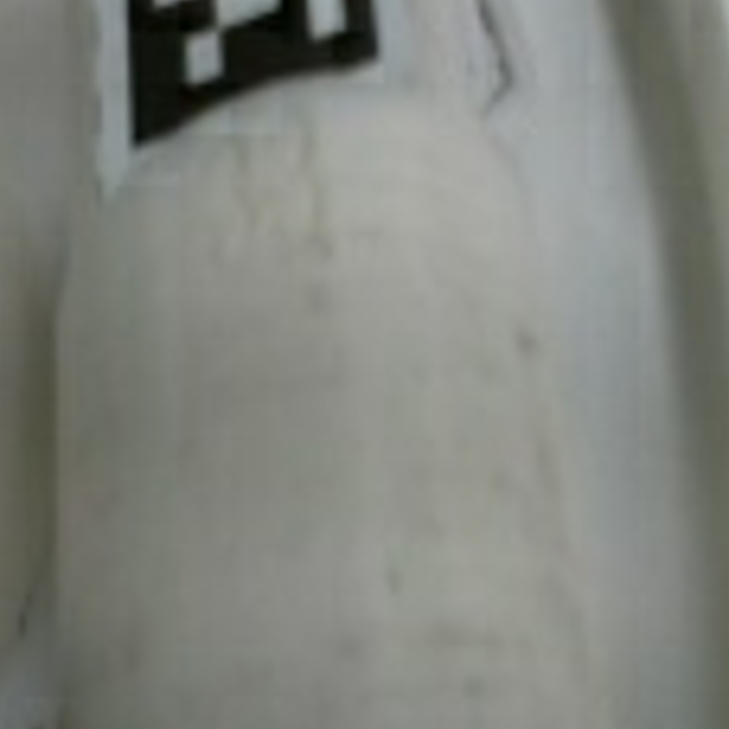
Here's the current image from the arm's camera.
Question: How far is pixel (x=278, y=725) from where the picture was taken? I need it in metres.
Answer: About 0.064 metres.

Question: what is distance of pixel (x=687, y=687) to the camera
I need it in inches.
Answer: About 3.9 inches.

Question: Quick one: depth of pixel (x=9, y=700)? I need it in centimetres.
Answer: About 10.5 centimetres.

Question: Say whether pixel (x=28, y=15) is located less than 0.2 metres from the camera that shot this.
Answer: Yes.

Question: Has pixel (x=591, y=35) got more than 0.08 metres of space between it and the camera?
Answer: Yes.

